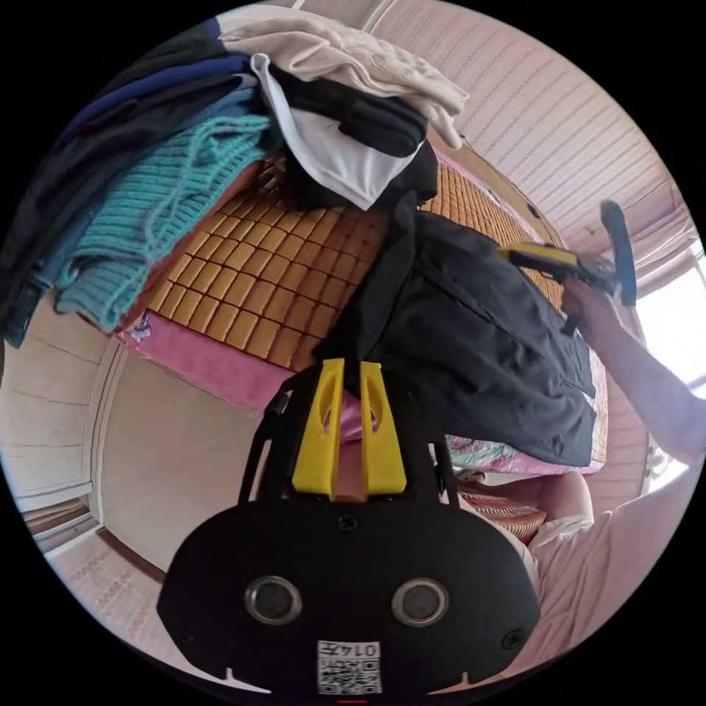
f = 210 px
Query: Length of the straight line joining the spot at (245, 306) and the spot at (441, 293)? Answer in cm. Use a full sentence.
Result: The Euclidean distance from the spot at (245, 306) to the spot at (441, 293) measures 24.0cm.
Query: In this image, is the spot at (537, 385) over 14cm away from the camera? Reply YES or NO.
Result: YES.
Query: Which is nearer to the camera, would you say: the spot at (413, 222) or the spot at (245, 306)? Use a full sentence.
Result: Looking at the spot at (413, 222) and the spot at (245, 306), what sits nearer the lens is the spot at (245, 306).
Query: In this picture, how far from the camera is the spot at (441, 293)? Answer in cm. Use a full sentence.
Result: The spot at (441, 293) is at a depth of 25.1cm.
